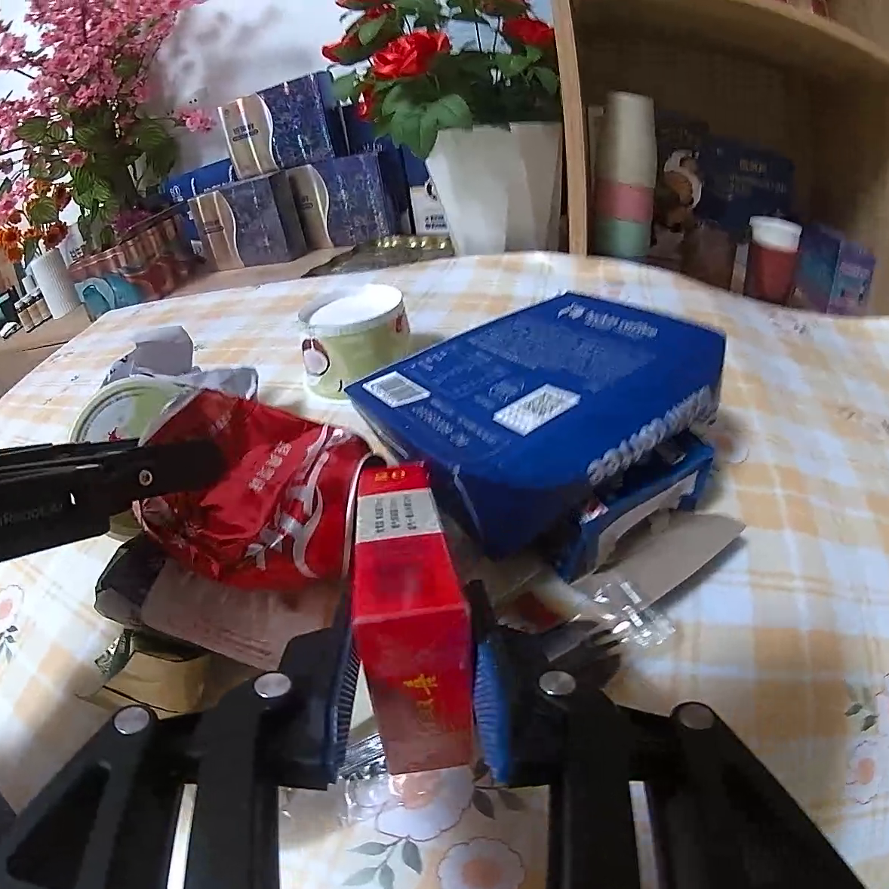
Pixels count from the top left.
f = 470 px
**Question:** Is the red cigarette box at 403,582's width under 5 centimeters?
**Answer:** Yes

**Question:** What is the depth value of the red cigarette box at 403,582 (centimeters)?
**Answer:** 10.0

